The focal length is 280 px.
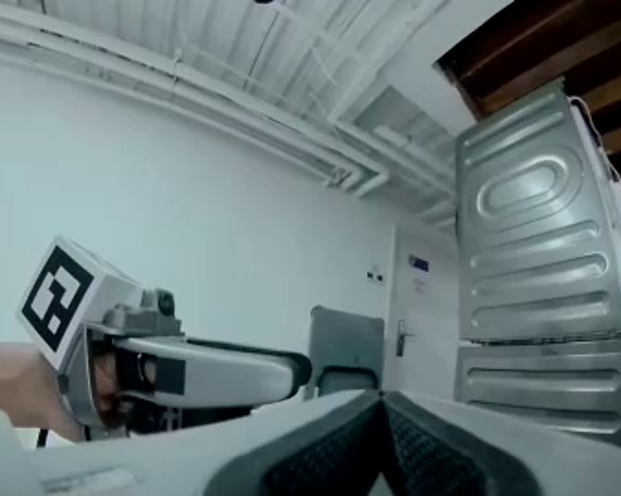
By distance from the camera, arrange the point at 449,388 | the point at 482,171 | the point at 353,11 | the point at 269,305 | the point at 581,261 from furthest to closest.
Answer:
the point at 449,388 → the point at 269,305 → the point at 353,11 → the point at 482,171 → the point at 581,261

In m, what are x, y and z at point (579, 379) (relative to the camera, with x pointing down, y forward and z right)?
(0.305, 0.394, 0.574)

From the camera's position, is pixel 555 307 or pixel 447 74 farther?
pixel 447 74

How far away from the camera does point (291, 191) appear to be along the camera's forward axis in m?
2.35

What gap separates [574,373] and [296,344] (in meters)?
1.81

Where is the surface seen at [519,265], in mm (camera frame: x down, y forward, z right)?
(51, 622, 568)

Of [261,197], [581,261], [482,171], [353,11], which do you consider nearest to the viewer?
[581,261]

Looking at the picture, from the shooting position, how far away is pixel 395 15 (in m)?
1.31

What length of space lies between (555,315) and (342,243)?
1957 mm

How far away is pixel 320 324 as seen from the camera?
194.1cm

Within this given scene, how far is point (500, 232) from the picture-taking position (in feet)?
2.31

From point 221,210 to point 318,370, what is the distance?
1.33m

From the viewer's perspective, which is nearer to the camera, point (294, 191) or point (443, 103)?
point (443, 103)

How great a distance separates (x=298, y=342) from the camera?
80.28 inches

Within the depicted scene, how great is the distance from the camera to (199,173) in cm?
208.0

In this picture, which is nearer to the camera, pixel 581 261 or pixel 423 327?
pixel 581 261

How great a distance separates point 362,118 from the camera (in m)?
2.06

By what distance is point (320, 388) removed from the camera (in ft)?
5.91

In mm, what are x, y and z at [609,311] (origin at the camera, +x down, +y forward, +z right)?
(147, 375, 636)

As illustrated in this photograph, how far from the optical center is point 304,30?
5.116ft

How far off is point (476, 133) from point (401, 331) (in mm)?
1972

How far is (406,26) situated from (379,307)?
6.927ft

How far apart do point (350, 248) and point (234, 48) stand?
182.2 cm
